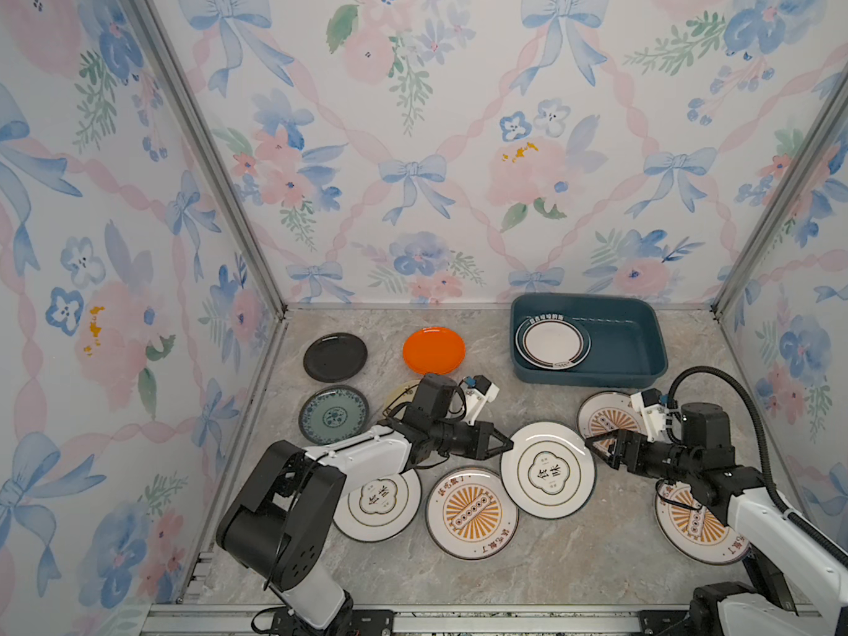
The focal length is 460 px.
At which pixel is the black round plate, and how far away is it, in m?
(332, 357), 1.122 m
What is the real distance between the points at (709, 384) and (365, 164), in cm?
91.4
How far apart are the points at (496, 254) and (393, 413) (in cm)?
55.8
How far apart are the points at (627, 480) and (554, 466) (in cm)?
18.1
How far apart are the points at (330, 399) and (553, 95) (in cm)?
77.4
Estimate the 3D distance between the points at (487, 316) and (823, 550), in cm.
85.8
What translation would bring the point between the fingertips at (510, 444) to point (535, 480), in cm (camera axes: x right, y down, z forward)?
4.3, 6.2, -1.6
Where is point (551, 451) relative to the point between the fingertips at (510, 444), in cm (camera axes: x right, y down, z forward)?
7.7, 1.3, 0.9
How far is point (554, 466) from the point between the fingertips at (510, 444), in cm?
8.9
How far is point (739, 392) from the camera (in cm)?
63.0
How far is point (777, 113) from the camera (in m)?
0.88
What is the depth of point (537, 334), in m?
1.16
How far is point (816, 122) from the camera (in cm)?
88.9
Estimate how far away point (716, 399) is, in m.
1.05
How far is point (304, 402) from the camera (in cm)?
102.3
